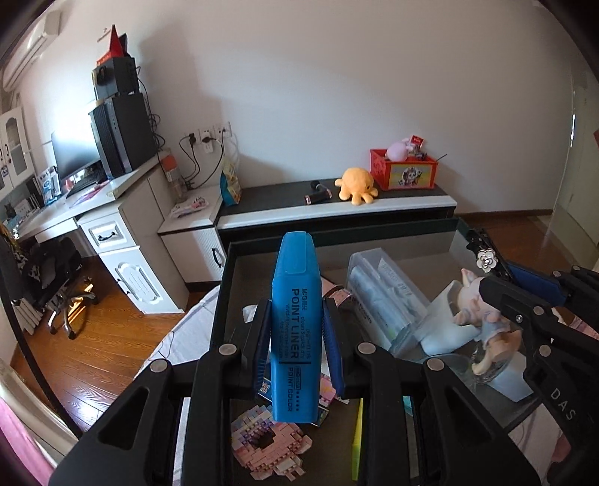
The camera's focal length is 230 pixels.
Input: What's the depth of the small figurine at (483,318) in this frame?
Output: 0.114 m
Input: What's the depth of the blue highlighter at (295,329) in this frame?
Output: 0.099 m
Input: What's the depth of the spot at (128,261) in this frame?
Output: 0.826 m
Input: What's the depth of the spot at (195,77) in this frame?
Output: 0.829 m
Input: What's the depth of the spot at (391,301) in this frame?
Output: 0.163 m
Input: What's the depth of the spot at (209,251) in this frame?
Output: 1.010 m
Input: how far is the blue highlighter at (295,329) from the small figurine at (483,318) in real life
Output: 0.132 m
